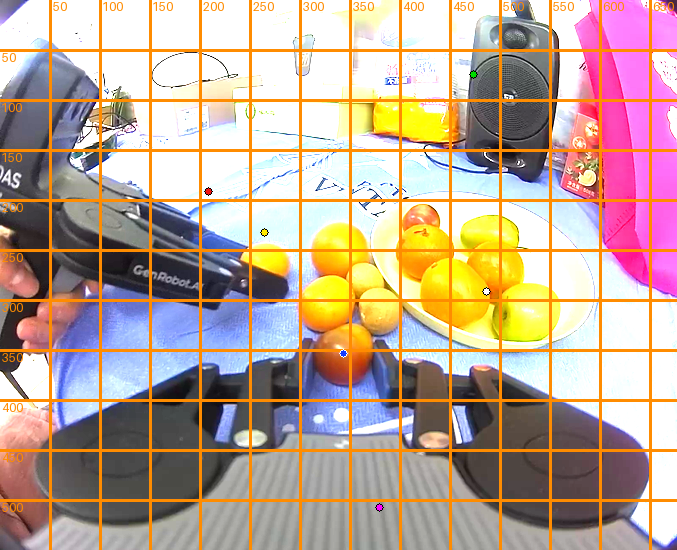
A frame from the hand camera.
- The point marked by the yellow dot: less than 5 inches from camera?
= No.
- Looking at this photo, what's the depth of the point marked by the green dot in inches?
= 14.1
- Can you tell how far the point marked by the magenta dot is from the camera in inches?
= 1.6
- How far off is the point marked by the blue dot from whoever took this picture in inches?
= 5.1
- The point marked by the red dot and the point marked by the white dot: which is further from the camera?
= point marked by the red dot
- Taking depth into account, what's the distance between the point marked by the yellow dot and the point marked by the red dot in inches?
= 5.3
